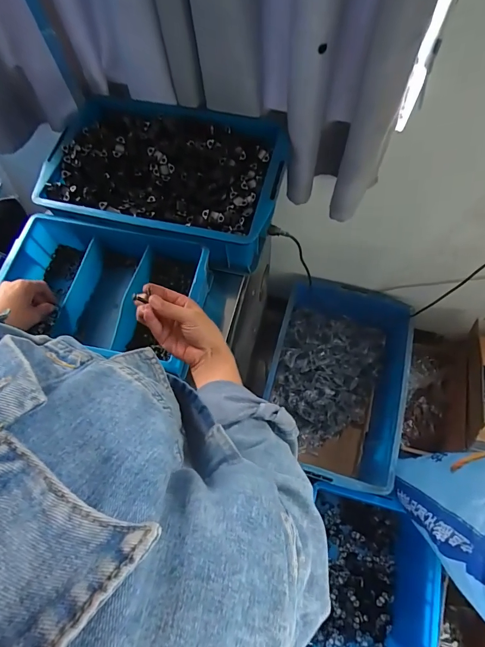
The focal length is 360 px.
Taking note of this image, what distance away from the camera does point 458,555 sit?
0.780 m

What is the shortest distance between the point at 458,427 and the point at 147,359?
131.4 cm

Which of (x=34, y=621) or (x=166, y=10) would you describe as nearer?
(x=34, y=621)

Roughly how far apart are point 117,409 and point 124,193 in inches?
21.94

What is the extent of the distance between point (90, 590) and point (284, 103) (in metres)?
0.755

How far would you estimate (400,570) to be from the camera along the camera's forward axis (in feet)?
4.190

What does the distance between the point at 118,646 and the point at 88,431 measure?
0.377 feet

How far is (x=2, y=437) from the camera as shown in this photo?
0.155m

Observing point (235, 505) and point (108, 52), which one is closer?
point (235, 505)

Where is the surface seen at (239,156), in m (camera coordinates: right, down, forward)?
(-0.006, -0.330, 0.716)

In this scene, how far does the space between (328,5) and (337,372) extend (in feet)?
4.020

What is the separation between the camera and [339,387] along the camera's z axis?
1469 mm

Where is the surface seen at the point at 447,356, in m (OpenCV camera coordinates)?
(0.822, 0.132, 1.452)

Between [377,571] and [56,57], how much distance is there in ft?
5.600

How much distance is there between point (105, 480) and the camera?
18.7 centimetres

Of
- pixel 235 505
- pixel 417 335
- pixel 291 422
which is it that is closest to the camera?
pixel 235 505

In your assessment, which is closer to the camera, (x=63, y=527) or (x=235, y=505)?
(x=63, y=527)

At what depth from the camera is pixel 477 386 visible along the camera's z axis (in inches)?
50.21

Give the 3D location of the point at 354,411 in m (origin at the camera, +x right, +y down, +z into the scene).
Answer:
(0.457, 0.361, 1.478)

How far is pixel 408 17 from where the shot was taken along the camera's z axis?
1.684 feet

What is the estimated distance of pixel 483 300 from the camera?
3.959 ft

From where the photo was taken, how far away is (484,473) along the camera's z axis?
89.9cm

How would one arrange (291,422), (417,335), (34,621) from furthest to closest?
(417,335), (291,422), (34,621)
